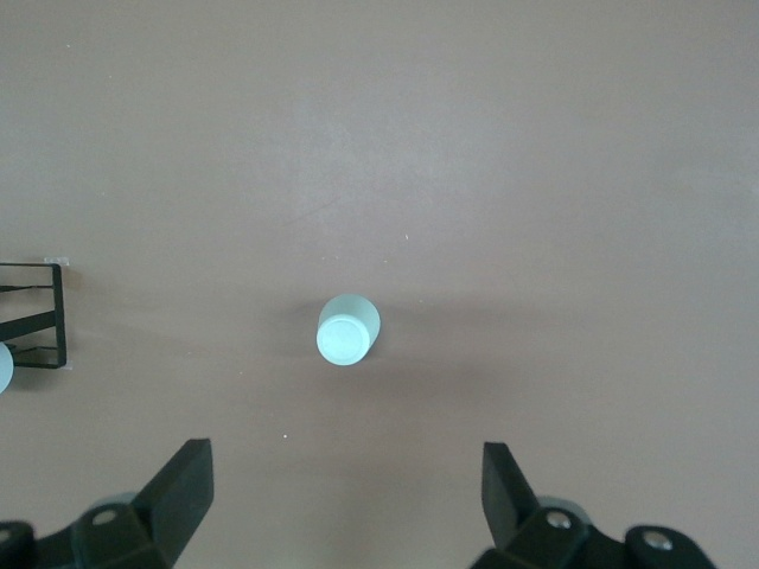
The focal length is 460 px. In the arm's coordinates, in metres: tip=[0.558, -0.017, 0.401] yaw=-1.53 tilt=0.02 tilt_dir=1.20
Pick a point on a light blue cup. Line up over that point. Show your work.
Light blue cup: at (349, 319)
Spot straight below the gripper: (377, 299)
Offset right in the image ≈ -0.027 m
Offset up in the image ≈ -0.009 m
Image right, in the arm's axes = (cos(yaw), sin(yaw)) = (cos(-1.53), sin(-1.53)) = (0.041, -0.999)
Image up, in the arm's axes = (-sin(yaw), cos(yaw)) = (0.999, 0.041)
Move = offset right * image right + offset up * image up = -0.027 * (0.041, -0.999) + (-0.009) * (0.999, 0.041) = (-0.010, 0.027) m
New position = tip + move = (0.558, -0.017) + (-0.010, 0.027) = (0.548, 0.010) m
Distance to move = sqrt((-0.010)^2 + 0.027^2) = 0.029 m
Lined up already (within 0.02 m)? 0.029 >= 0.02, so no
